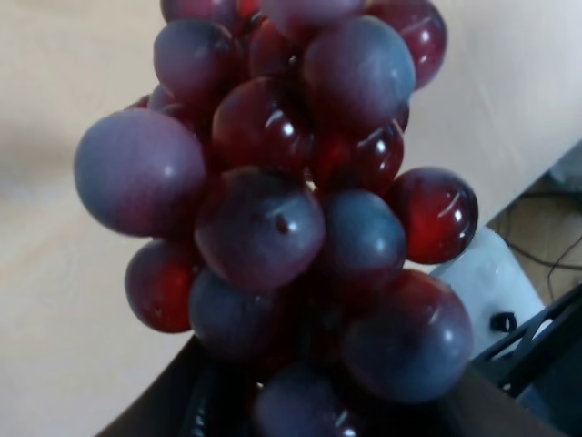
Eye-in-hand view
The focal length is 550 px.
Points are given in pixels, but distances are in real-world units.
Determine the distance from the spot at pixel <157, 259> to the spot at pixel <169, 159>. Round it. Roughly 0.02 m in a straight line.
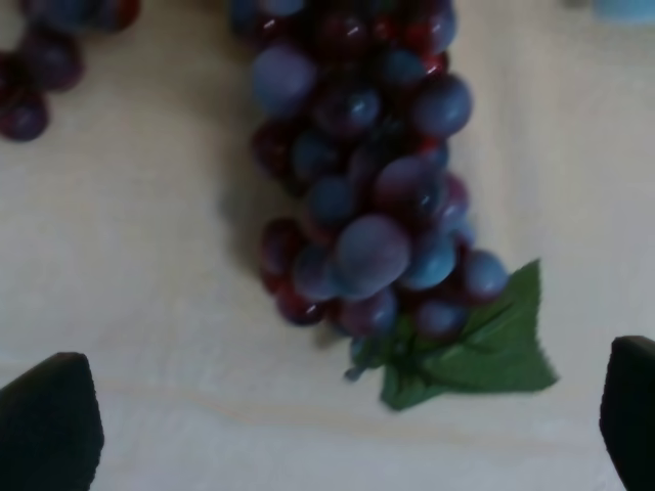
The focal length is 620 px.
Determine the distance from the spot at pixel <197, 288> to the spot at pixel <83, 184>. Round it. Roughly 0.05 m in a straight line.
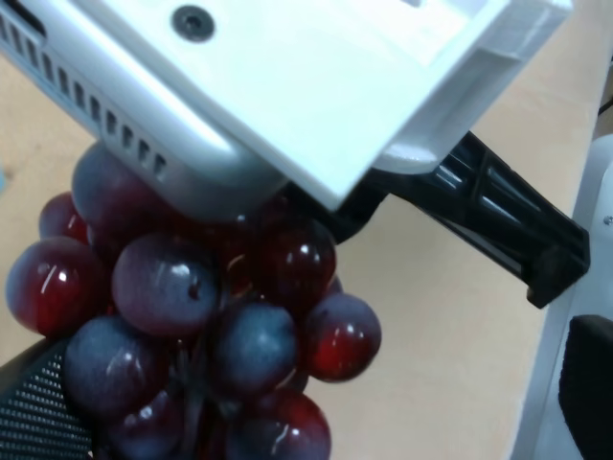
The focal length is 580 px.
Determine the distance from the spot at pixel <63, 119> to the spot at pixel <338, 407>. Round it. Roughly 0.25 m in a straight line.
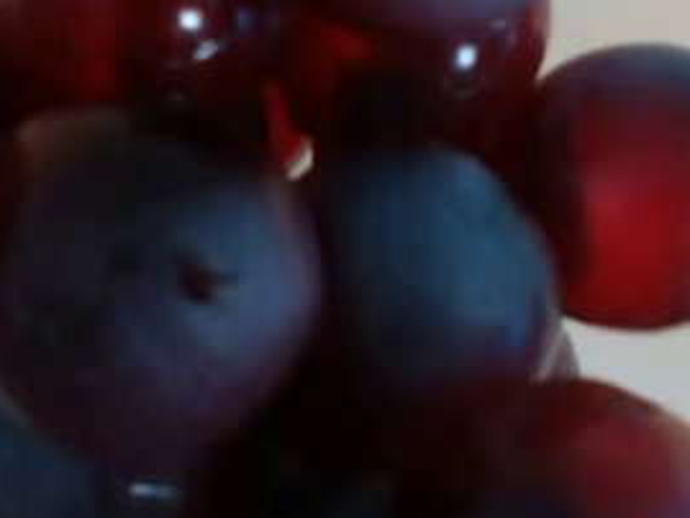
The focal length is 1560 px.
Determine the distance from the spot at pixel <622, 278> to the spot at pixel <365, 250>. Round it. Roughly 0.02 m in a straight line.
